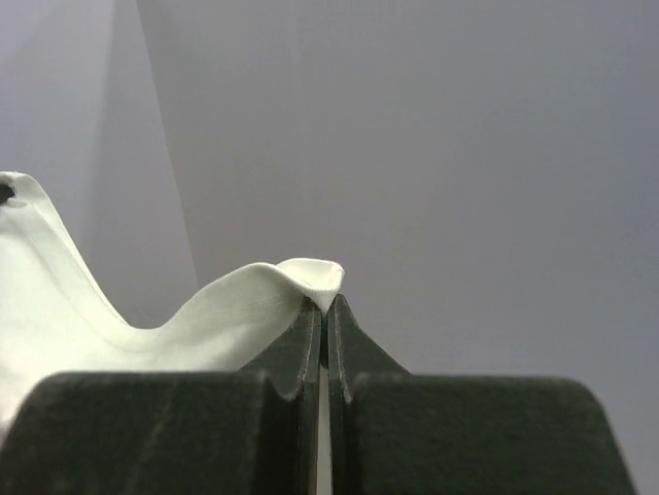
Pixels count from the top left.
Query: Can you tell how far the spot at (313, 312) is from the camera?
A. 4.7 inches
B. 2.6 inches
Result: A. 4.7 inches
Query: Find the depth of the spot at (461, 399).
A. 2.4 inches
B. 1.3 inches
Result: B. 1.3 inches
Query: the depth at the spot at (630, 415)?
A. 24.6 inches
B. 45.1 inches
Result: A. 24.6 inches
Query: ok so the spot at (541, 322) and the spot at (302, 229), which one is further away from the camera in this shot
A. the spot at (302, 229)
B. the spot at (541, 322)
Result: A. the spot at (302, 229)
